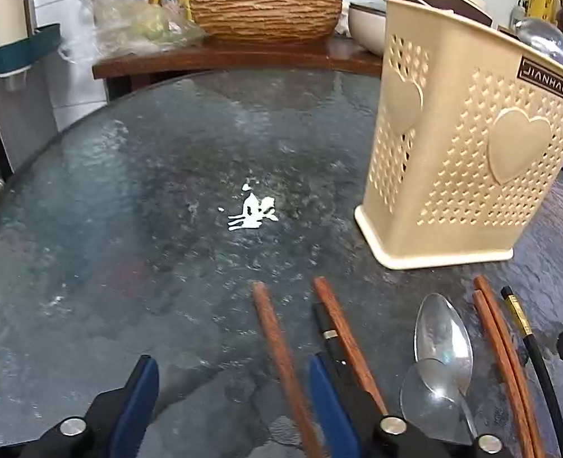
[request] hey which is further back, the surface at (367, 121) or the surface at (498, 83)
[reply] the surface at (367, 121)
[request] Please compute the straight-line distance between the surface at (375, 358) and the surface at (498, 83).
[reply] approximately 153 mm
[request] What's the z-distance of the surface at (373, 110) from the camera?
[reply] approximately 442 mm
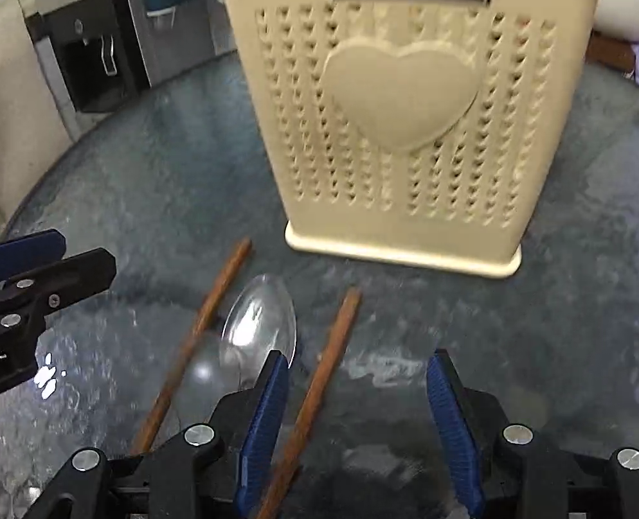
[request] hey which is further back, the surface at (123, 51) or the surface at (216, 142)
[reply] the surface at (123, 51)
[request] Please compute the straight-line distance between the surface at (265, 224) and the surface at (384, 269).
[reply] approximately 81 mm
[request] What's the z-distance of the surface at (47, 176) from the camera?
[reply] approximately 347 mm
